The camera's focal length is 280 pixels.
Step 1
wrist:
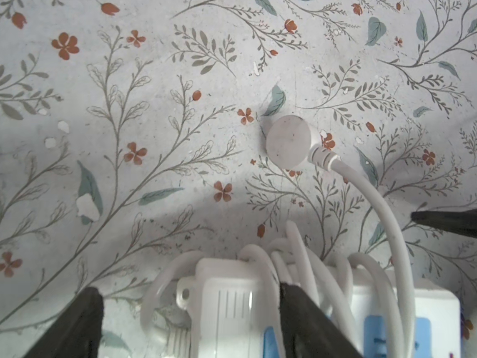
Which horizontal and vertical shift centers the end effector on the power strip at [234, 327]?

0.016 m right / 0.041 m down.

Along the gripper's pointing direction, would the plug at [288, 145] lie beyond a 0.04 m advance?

Yes.

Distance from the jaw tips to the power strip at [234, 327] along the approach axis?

0.016 m.

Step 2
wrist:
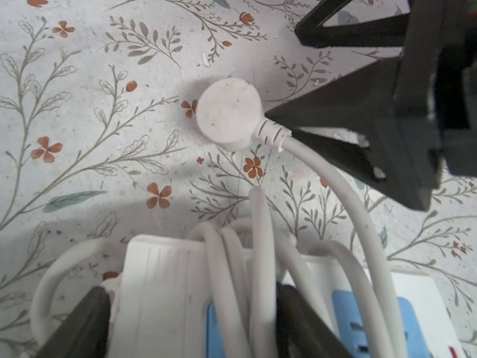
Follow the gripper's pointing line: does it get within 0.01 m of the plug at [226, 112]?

No.

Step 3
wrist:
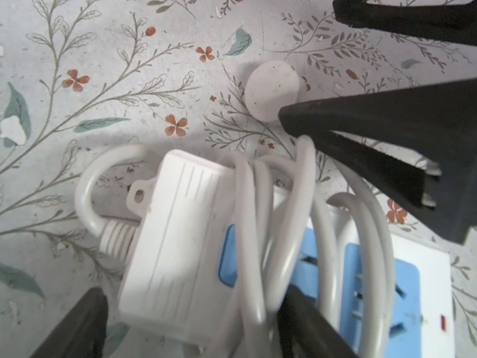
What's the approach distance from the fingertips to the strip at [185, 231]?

0.012 m.

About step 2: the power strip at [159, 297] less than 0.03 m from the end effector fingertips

Yes.

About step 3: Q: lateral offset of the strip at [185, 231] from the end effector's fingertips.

0.005 m left.

